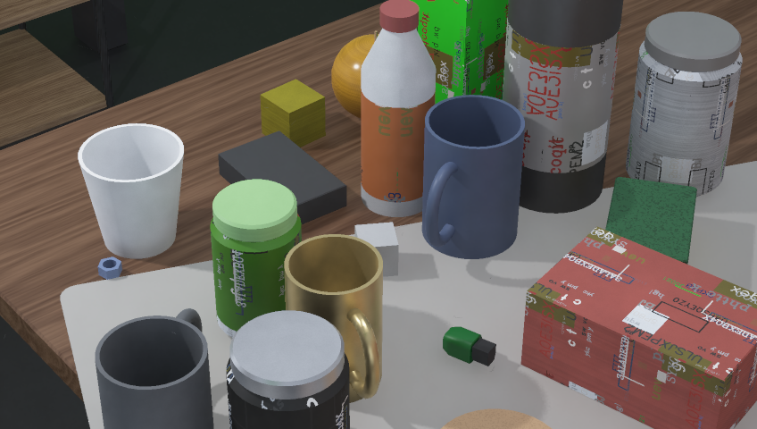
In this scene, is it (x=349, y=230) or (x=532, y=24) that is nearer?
(x=532, y=24)

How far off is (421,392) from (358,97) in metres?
0.341

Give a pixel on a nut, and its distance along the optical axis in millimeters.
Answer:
(110, 268), 1199 millimeters

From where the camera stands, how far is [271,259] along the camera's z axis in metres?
1.092

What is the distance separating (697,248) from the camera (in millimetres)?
1238

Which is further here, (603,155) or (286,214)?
(603,155)

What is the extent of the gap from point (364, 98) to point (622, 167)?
0.817 feet

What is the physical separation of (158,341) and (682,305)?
358 millimetres

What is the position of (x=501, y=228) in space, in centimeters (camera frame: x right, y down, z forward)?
(9.5, 1.1, 121.6)

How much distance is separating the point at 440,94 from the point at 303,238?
176mm

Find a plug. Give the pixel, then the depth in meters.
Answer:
[469,346], 1.115 meters

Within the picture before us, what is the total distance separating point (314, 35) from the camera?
1514 millimetres

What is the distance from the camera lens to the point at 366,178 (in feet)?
4.161

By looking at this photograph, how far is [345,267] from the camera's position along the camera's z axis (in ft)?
3.605

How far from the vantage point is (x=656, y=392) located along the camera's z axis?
1.054m

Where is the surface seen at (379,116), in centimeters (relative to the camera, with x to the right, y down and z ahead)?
(0.1, -7.6, 122.1)

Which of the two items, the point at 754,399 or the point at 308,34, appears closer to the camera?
the point at 754,399

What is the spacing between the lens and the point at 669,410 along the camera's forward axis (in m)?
1.054

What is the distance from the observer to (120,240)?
47.87 inches
